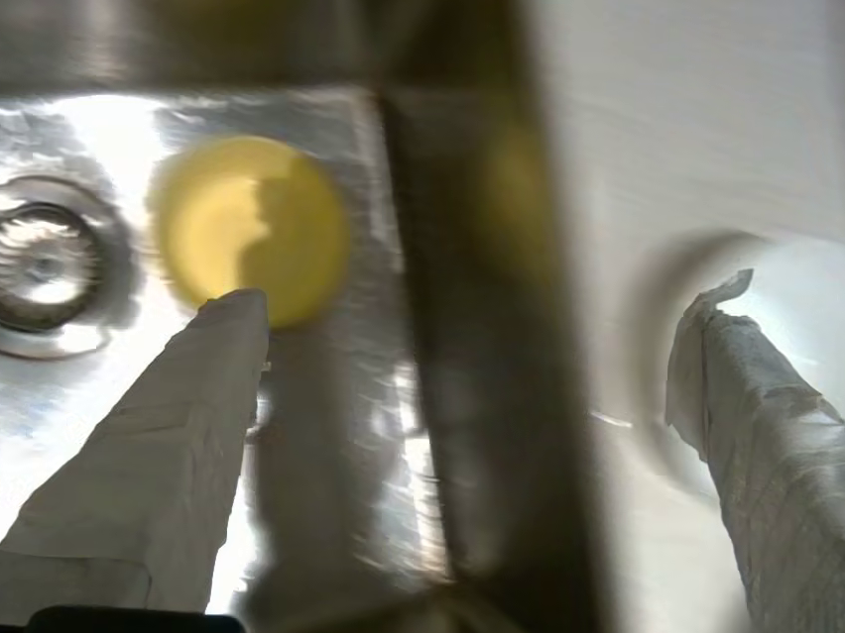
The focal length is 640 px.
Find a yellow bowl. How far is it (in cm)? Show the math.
Location: (245, 223)
Edge pixels: (151, 201), (350, 253)
Apparent span = sqrt((350 - 151)**2 + (253 - 201)**2) = 206 px
Actual span ~ 13.9 cm
Distance from the camera = focal length * actual span / apparent span = 640 * 13.9 / 206 = 43.2 cm
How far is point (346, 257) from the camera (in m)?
0.47
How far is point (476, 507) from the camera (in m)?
0.41
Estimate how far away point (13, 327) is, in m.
0.41
